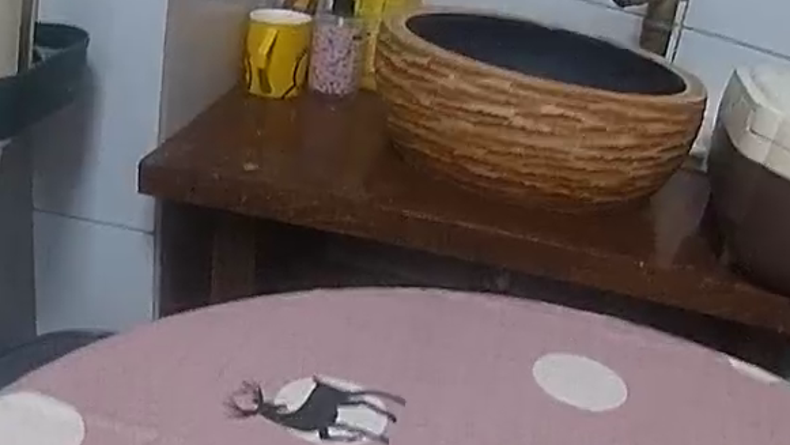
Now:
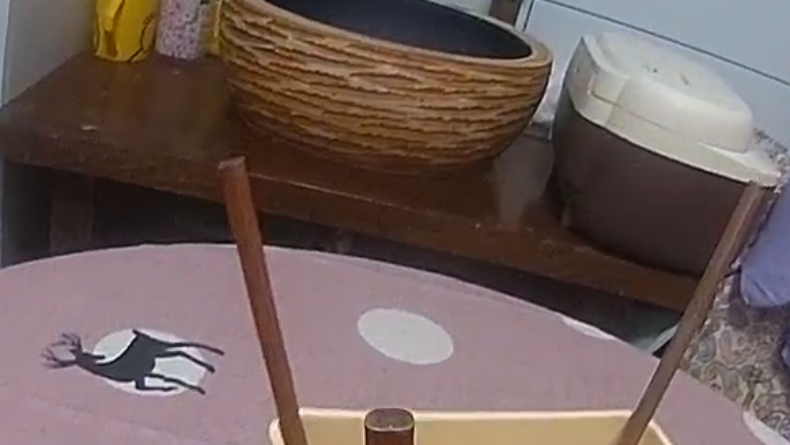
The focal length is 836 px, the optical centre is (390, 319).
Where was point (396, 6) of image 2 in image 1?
[547, 39]
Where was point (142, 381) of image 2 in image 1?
[325, 431]
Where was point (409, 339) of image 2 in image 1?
[584, 384]
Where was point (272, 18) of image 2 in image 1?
[432, 57]
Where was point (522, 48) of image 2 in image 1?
[676, 82]
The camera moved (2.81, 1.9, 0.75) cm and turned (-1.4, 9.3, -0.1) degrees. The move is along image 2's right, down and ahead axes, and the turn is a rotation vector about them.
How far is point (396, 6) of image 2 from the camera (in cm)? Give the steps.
Match in image 1: (547, 39)
Lens distortion: too large to triangulate
Estimated depth ≈ 104.4 cm
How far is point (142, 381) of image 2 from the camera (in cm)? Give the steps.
Match in image 1: (325, 431)
Lens distortion: too large to triangulate
Estimated depth ≈ 48.7 cm
